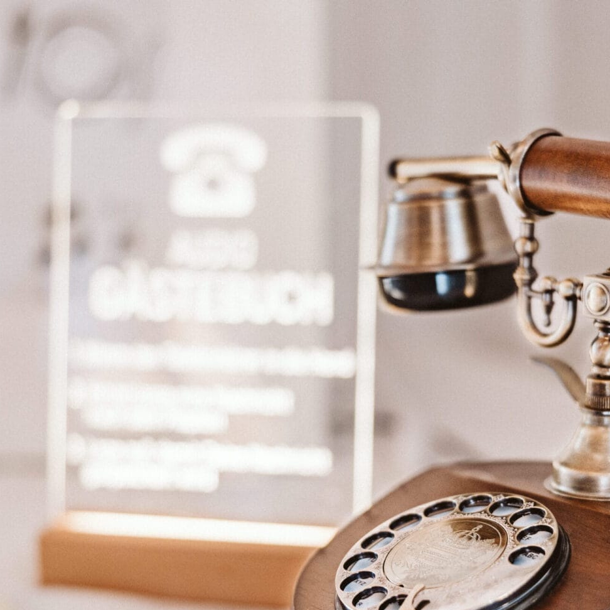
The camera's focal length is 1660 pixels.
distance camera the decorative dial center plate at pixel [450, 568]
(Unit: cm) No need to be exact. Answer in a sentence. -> The camera is 56 cm from the decorative dial center plate at pixel [450, 568].
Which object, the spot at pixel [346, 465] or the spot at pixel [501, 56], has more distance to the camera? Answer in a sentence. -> My answer is the spot at pixel [501, 56].
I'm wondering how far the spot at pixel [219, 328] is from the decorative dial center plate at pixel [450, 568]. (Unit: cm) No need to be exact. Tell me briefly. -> Just about 32 cm.
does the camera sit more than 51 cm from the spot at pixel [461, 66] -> yes
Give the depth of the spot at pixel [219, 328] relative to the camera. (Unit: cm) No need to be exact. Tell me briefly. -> 85 cm.
